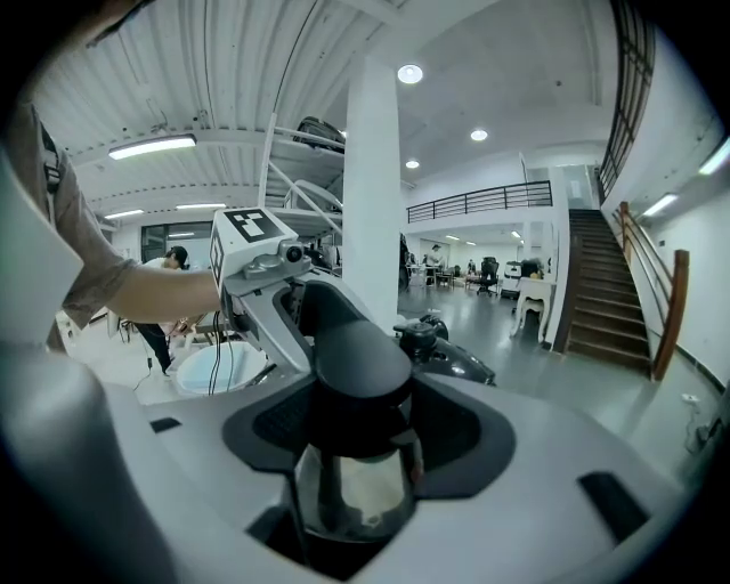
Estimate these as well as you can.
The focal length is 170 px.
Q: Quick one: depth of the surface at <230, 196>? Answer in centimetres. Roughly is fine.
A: 320 centimetres.
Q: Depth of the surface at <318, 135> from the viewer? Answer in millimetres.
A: 830 millimetres.
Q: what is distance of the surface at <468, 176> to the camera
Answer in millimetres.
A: 5146 millimetres.
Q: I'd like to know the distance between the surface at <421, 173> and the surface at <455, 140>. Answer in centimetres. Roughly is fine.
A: 207 centimetres.
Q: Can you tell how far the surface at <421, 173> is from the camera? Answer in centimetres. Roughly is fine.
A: 631 centimetres.
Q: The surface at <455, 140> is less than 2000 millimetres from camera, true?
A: No.
